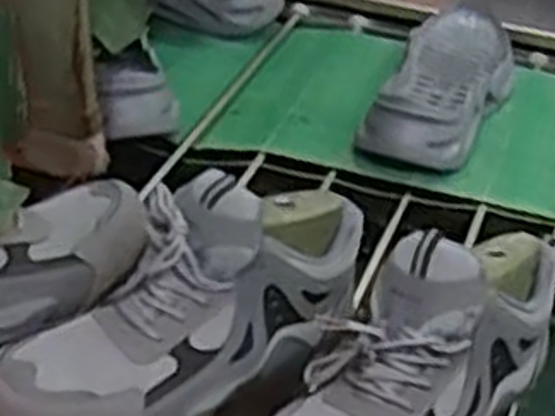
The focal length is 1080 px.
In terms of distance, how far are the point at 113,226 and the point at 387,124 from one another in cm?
29.3

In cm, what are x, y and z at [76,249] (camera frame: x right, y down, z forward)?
(-14.2, 3.0, 78.9)

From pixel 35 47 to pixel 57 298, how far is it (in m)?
0.226

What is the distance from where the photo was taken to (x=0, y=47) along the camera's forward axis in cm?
88.7

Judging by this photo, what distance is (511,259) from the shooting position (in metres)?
0.700

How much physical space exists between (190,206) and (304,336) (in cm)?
12.4

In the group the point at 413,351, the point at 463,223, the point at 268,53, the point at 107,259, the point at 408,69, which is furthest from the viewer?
the point at 268,53

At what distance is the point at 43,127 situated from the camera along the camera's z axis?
3.027 feet

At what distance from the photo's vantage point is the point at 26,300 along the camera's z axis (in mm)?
765

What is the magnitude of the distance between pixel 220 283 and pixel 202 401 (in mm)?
78

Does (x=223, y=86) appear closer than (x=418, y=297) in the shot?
No

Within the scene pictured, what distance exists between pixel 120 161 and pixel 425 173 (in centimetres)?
27.4

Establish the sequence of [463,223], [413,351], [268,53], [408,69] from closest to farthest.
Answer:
[413,351] < [463,223] < [408,69] < [268,53]

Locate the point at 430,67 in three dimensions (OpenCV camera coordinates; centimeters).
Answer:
(15.8, -14.4, 111.1)

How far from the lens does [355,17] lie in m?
1.252

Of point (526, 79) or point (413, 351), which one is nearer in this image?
point (413, 351)

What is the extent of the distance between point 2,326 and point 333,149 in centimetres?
37.6

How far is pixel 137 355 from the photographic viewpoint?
2.262 feet

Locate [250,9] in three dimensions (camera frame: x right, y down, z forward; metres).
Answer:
(-0.027, -0.213, 1.192)

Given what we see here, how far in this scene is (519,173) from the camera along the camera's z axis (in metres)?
1.008

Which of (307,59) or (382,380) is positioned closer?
(382,380)

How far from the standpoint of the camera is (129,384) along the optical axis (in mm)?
679

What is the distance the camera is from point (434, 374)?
0.644 metres
